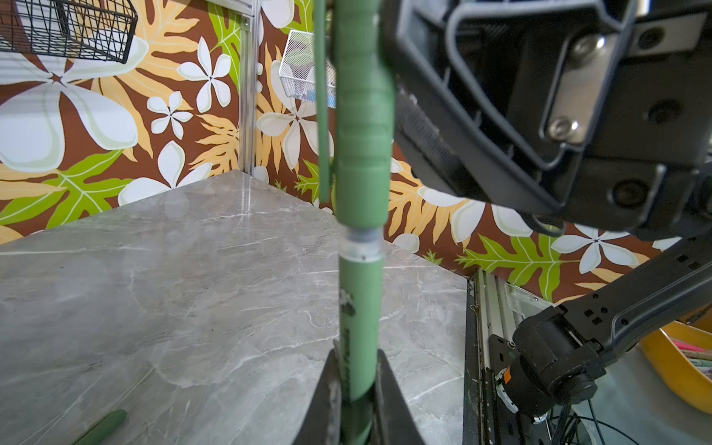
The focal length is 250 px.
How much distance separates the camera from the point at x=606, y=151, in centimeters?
about 7.5 cm

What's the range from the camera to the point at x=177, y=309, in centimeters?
about 36.9 cm

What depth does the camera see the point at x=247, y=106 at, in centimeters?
about 70.9 cm

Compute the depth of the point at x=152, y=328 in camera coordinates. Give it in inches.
about 13.4 in

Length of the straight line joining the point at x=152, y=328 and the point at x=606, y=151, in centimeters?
about 46.3 cm

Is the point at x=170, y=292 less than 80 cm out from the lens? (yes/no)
yes

